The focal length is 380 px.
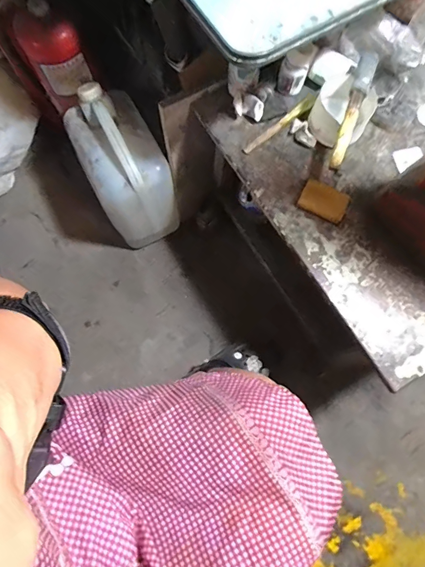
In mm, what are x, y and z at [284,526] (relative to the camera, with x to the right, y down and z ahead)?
(74, 251, 390)

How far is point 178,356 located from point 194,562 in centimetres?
51.4

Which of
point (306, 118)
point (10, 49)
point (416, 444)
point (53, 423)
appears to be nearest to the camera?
point (53, 423)

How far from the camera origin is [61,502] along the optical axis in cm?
39.6

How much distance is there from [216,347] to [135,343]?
195 millimetres

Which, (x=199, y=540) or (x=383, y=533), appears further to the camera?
(x=383, y=533)

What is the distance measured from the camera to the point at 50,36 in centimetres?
70.5

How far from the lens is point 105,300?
3.054 ft

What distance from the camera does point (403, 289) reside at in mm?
552

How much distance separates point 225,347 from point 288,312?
168mm

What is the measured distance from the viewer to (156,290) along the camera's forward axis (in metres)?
0.944

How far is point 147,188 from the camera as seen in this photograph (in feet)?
2.386

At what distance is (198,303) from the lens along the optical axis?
36.59 inches

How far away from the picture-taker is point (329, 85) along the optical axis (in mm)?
585

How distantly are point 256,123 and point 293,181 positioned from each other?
118 mm

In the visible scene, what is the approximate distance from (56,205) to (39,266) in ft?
0.537

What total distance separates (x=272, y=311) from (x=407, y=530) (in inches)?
21.48

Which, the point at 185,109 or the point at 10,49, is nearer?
the point at 185,109

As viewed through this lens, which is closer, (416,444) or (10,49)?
(10,49)

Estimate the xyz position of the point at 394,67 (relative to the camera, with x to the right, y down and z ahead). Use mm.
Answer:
(292, -346, 606)

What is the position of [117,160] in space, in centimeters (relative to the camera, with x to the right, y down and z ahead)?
(-17.2, -22.3, 68.6)

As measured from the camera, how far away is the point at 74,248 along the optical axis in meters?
0.983

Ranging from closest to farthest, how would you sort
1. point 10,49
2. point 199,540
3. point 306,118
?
point 199,540
point 306,118
point 10,49
